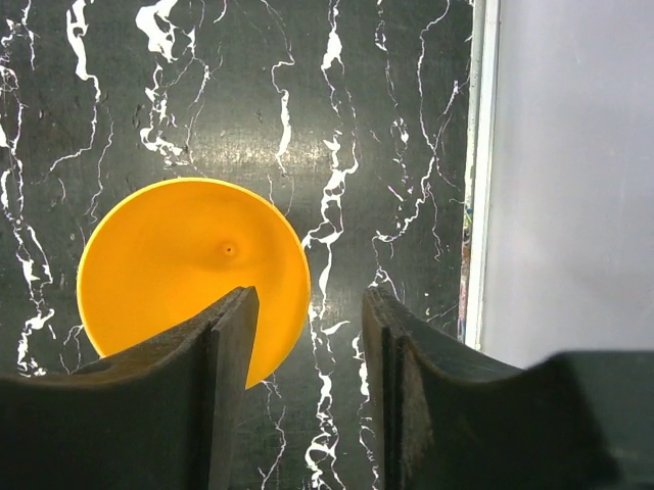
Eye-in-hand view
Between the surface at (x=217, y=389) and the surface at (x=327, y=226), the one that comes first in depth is the surface at (x=217, y=389).
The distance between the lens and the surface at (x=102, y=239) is 5.6 in.
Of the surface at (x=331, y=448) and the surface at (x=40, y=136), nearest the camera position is the surface at (x=40, y=136).
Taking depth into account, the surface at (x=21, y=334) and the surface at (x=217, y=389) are 11.3 in apart.
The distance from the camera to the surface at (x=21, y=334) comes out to 11.7 in.
